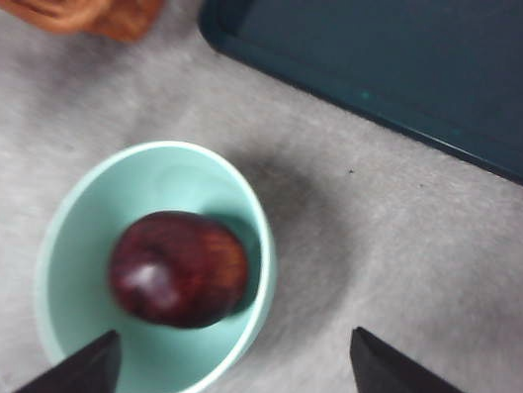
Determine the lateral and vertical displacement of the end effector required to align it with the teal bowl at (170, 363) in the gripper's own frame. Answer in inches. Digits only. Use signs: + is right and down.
(-1.3, 2.7)
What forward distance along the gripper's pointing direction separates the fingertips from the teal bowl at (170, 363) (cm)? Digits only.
8.1
